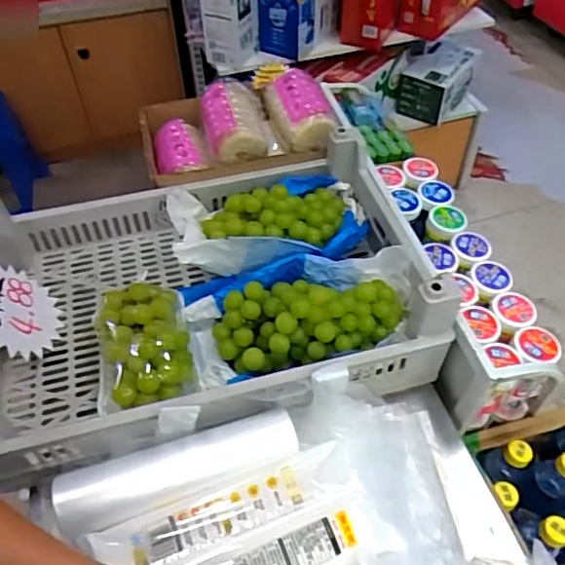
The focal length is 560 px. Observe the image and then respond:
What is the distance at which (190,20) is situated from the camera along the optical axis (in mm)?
1759

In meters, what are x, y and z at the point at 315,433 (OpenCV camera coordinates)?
(0.039, 0.181, 0.663)

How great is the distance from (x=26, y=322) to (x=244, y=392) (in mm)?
322

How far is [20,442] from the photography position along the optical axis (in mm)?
582

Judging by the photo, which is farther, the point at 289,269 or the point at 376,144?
the point at 376,144

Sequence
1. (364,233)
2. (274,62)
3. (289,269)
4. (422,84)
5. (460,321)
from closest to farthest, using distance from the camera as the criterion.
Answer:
(460,321) < (289,269) < (364,233) < (274,62) < (422,84)

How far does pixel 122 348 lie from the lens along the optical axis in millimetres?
656

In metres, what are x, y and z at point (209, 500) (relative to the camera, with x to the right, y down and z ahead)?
(-0.077, 0.230, 0.587)

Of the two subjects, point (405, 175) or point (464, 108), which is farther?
point (464, 108)

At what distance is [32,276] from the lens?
80.4 cm

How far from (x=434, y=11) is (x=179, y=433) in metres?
1.607

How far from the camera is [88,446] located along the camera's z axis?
0.629 meters

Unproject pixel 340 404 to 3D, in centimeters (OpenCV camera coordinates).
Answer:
(6.9, 14.6, 66.3)

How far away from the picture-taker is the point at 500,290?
72.5cm

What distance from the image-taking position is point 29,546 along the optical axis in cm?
43.3

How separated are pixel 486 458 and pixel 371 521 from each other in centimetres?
31.0

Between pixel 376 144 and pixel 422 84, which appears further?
pixel 422 84

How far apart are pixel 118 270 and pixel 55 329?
141mm

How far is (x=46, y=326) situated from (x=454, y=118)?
1756mm

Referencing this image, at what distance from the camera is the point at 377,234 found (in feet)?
2.738

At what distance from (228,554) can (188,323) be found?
296 mm

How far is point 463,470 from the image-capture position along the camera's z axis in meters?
0.651

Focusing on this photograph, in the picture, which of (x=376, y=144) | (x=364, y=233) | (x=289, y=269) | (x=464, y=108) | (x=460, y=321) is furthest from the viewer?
(x=464, y=108)
